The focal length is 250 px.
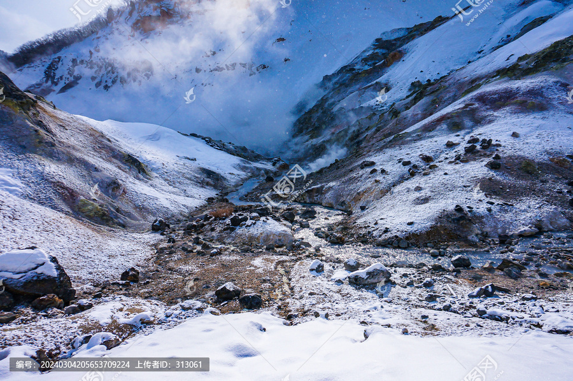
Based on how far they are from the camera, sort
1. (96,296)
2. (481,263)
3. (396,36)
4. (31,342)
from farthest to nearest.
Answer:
(396,36) > (481,263) > (96,296) > (31,342)

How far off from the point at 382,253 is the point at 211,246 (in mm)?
8627

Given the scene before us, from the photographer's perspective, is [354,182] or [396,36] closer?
[354,182]

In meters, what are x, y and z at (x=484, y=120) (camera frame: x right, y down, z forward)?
(15.92, -5.62, 20.06)

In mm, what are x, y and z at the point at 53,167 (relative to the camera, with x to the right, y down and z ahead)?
(-13708, -1350, 14727)

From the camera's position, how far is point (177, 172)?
28656mm

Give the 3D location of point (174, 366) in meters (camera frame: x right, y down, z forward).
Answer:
(-1.74, 2.74, 3.89)

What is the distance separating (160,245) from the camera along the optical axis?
1322cm

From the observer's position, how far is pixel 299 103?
69812 mm

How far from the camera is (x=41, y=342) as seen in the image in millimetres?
4844

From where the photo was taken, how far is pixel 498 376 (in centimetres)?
315

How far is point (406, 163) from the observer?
1858 cm

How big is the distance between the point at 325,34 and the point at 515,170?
81.5 m

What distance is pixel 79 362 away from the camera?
14.2 feet

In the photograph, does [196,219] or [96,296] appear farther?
[196,219]

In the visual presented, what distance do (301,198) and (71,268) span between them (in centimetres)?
1750

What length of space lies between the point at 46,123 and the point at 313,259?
2046cm

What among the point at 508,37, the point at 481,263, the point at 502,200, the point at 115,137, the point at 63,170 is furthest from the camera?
the point at 508,37

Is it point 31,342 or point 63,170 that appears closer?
point 31,342

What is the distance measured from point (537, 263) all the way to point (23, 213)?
20382 mm

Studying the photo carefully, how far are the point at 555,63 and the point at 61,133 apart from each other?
133ft

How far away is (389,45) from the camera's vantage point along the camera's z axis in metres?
64.1

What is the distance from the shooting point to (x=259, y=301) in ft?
23.4
